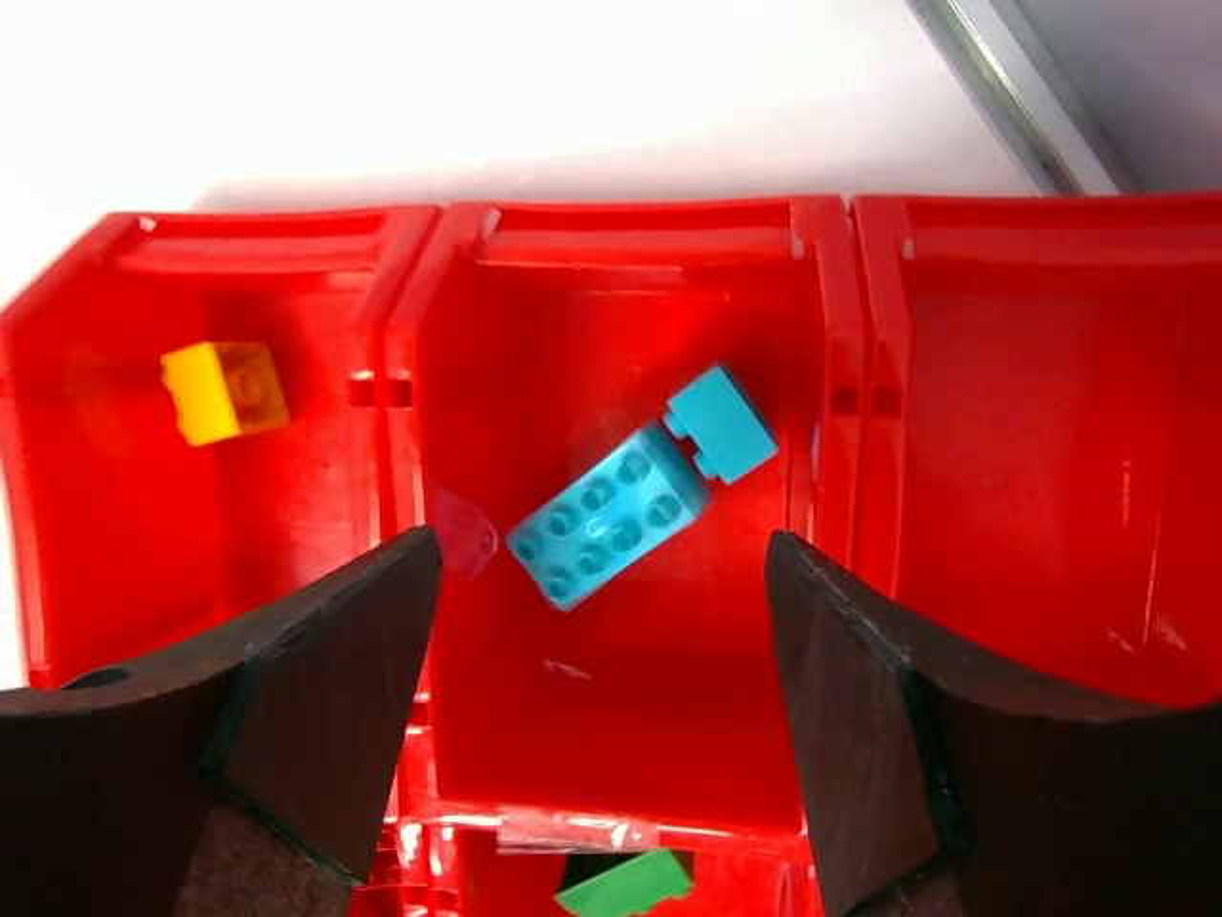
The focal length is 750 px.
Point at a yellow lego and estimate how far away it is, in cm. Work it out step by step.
Pixel: (226, 388)
Edges: (174, 404), (275, 374)
Size in the image = sqrt((275 - 174)**2 + (404 - 374)**2) = 105 px
True size ~ 3.4 cm
Depth = focal length * true size / size in the image = 750 * 3.4 / 105 = 24.3 cm
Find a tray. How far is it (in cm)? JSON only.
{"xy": [833, 383], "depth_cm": 17.7}
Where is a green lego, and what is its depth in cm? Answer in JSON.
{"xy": [627, 883], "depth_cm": 26.5}
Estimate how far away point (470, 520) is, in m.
0.22
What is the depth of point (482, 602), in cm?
23.0
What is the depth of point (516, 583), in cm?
25.6
